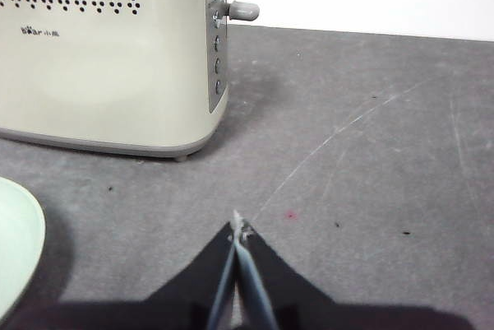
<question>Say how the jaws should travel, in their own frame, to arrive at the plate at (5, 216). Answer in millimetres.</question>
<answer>Move the gripper 169 mm to the left, 64 mm down and 123 mm forward.</answer>
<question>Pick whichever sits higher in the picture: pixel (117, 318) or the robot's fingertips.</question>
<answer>In the picture, the robot's fingertips appear higher than pixel (117, 318).</answer>
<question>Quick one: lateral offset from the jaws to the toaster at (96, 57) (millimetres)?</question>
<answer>111 mm to the left, approximately.</answer>
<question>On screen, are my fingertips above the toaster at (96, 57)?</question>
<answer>No.</answer>
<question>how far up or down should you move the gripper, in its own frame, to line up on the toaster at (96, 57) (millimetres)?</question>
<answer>It's 41 mm up.</answer>
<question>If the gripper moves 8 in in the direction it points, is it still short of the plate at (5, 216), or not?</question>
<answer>no</answer>
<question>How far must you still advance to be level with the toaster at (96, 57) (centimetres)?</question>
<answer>18.9 cm.</answer>
